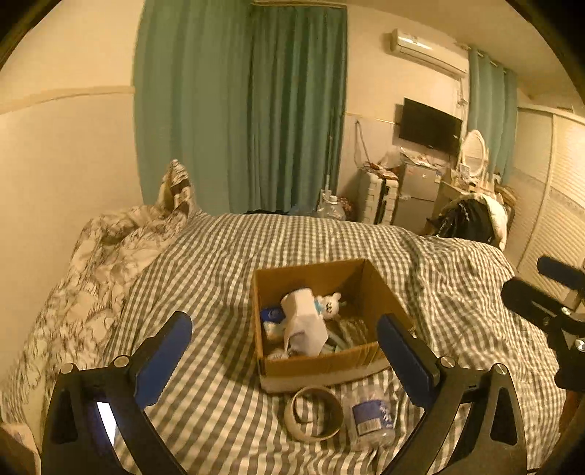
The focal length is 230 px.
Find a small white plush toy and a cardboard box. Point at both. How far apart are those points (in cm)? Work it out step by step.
Small white plush toy: at (328, 306), depth ≈ 40.1 cm
Cardboard box: at (362, 287), depth ≈ 43.1 cm
Gap across the image ≈ 8.2 cm
Depth gap = 43.1 − 40.1 = 3.0 cm
Distance = √(gap across the image² + depth gap²) = √(8.2² + 3.0²) = 8.7 cm
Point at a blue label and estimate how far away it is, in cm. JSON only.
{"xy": [370, 414], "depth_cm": 21.4}
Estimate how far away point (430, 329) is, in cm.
34.2
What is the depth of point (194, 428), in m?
0.169
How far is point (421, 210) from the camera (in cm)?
179.7
